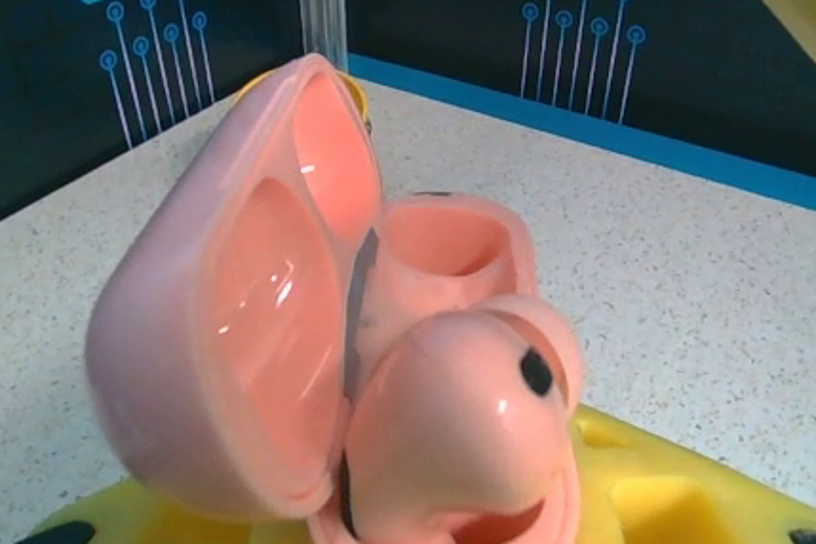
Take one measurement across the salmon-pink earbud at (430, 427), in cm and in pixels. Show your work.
True size ≈ 1.4 cm
Edges: (368, 385), (539, 502)
Apparent size = √((539 - 368)² + (502 - 385)²) = 207 px
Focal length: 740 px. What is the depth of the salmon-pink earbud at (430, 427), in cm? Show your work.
Depth = focal length × true size / apparent size = 740 × 1.4 / 207 = 5.0 cm
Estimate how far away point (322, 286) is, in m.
0.07
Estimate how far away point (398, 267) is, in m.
0.09
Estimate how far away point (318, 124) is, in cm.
8.8
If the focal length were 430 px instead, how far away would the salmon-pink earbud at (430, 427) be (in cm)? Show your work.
Depth = focal length × true size / apparent size = 430 × 1.4 / 207 = 2.9 cm
